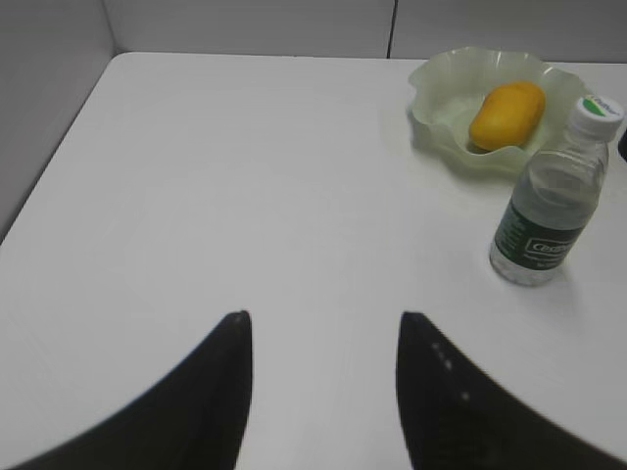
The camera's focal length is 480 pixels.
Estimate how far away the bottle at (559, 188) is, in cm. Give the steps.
Real size ≈ 17.0 cm
Endpoints: (513, 282), (604, 99)
Apparent size = √((604 − 513)² + (282 − 99)²) = 204 px
Distance from the camera = focal length × real size ÷ apparent size = 480 × 17.0 ÷ 204 = 40.0 cm
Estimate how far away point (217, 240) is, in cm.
46.1
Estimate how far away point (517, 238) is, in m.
0.398
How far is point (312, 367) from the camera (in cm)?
37.5
